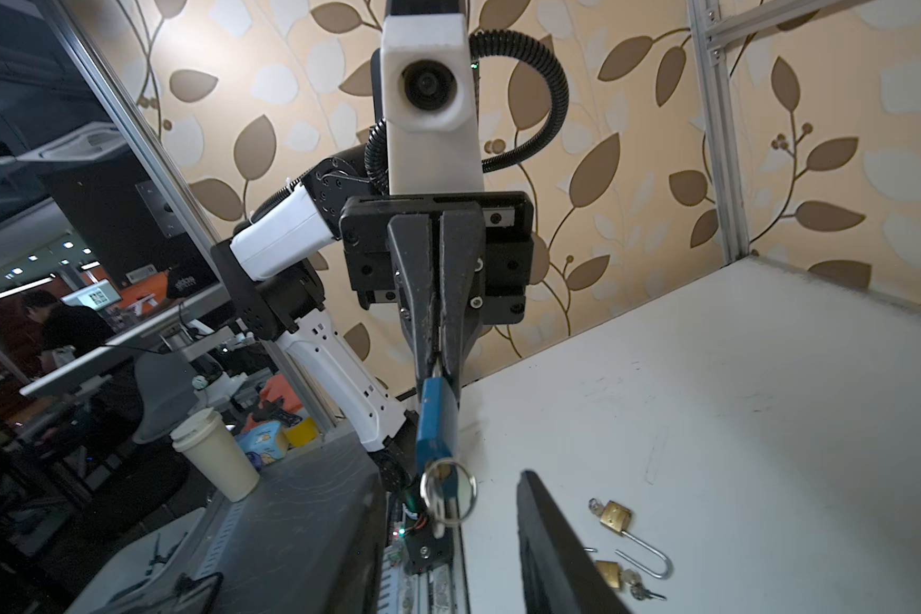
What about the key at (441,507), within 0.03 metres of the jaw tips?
yes
